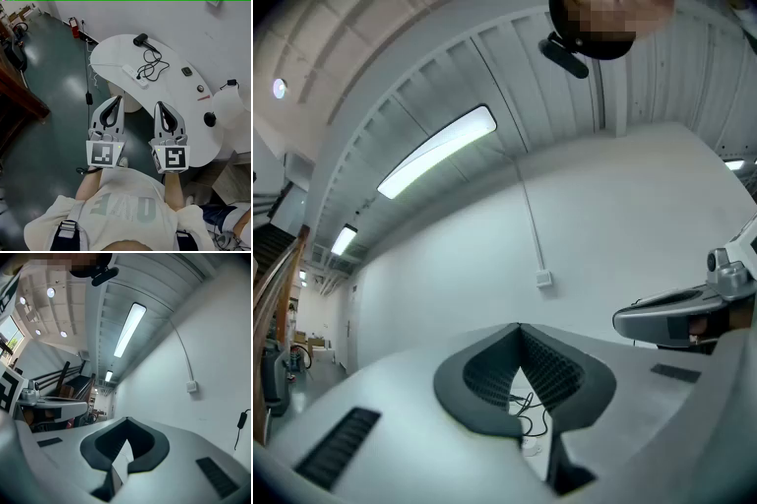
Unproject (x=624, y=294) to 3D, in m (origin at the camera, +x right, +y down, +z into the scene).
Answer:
(0.586, 0.211, 0.583)

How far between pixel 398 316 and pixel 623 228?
1988 millimetres

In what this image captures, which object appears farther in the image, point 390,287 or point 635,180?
point 390,287

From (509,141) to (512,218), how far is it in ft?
2.517

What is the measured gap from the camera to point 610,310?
1.934ft

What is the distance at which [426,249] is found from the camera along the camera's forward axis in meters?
1.387

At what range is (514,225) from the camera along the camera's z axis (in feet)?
3.384

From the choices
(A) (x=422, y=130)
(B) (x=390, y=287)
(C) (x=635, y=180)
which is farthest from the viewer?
(B) (x=390, y=287)

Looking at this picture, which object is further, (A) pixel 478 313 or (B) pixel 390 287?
(B) pixel 390 287

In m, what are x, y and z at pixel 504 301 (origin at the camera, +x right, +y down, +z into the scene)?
(-0.006, 0.296, 0.858)

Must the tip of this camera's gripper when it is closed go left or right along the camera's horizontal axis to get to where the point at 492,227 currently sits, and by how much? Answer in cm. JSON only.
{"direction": "left", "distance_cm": 11.4}

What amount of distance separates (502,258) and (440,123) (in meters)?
1.216

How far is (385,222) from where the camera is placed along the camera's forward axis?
1824mm

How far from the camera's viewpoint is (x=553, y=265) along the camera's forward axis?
806mm

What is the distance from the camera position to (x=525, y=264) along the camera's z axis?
0.886 meters

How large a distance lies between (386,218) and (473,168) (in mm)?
1412

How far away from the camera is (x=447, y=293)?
108.1cm

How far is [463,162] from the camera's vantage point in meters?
1.320

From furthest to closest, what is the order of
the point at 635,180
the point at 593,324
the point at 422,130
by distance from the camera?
1. the point at 422,130
2. the point at 635,180
3. the point at 593,324

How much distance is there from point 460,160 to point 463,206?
45.2cm

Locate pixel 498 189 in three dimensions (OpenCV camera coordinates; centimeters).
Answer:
(-6.3, -55.2, 125.6)

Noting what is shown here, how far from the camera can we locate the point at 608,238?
0.713 metres

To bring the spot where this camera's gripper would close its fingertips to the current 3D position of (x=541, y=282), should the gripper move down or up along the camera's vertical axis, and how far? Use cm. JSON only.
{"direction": "down", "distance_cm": 10.7}

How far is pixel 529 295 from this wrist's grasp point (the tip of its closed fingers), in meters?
0.734

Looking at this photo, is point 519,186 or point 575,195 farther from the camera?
point 519,186

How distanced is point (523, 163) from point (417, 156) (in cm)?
88.4

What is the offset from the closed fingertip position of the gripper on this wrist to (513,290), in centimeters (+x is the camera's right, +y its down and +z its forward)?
(2.7, 17.7, 75.0)
